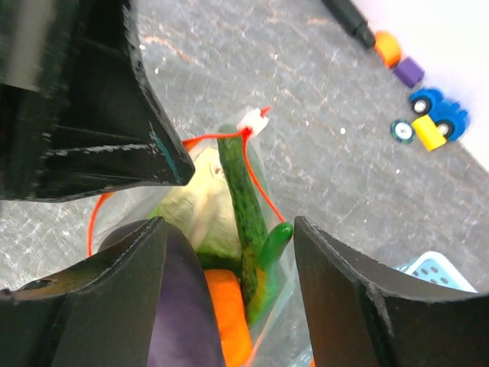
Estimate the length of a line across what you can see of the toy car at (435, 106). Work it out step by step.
True span ≈ 9.2 cm
Edge pixels: (416, 90), (464, 131)
Span in pixels = √((464 − 416)² + (131 − 90)²) = 63 px
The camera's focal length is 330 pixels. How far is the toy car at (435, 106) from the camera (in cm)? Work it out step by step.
Depth = focal length × true span / span in pixels = 330 × 9.2 / 63 = 48.2 cm
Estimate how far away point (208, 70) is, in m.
0.492
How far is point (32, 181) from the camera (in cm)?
11.3
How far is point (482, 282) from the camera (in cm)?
43.7
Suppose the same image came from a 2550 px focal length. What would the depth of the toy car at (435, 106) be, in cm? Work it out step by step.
Depth = focal length × true span / span in pixels = 2550 × 9.2 / 63 = 372.4 cm
